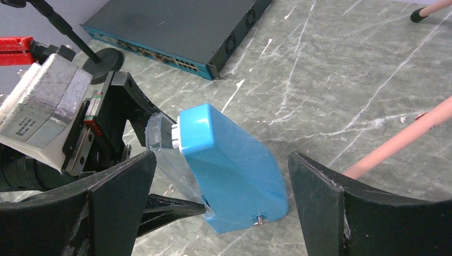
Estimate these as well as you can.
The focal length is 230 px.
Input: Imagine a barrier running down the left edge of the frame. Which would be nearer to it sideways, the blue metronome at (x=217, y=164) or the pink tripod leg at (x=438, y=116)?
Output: The blue metronome.
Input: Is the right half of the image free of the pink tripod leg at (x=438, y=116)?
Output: No.
